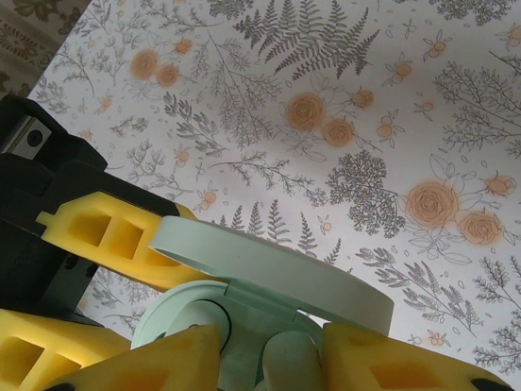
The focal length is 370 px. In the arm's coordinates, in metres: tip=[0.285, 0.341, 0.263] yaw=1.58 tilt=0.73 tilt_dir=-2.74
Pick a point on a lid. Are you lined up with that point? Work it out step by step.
Lid: pixel (286, 276)
Going straight down, the gripper lands at: (269, 340)
Error right in the picture ≈ 0.009 m
Error up in the picture ≈ 0.016 m
Picture right, in the arm's axes = (cos(yaw), sin(yaw)) = (cos(1.58), sin(1.58)) = (-0.009, 1.000)
Picture up, in the arm's axes = (-sin(yaw), cos(yaw)) = (-1.000, -0.009)
Move = error right × picture right + error up × picture up = 0.009 × (-0.009, 1.000) + 0.016 × (-1.000, -0.009) = (-0.016, 0.009) m
Target = tip + move = (0.285, 0.341) + (-0.016, 0.009) = (0.269, 0.350) m
Length of the move = √((-0.016)² + 0.009²) = 0.018 m
Lined up (within 0.02 m)? 0.018 < 0.02, so yes
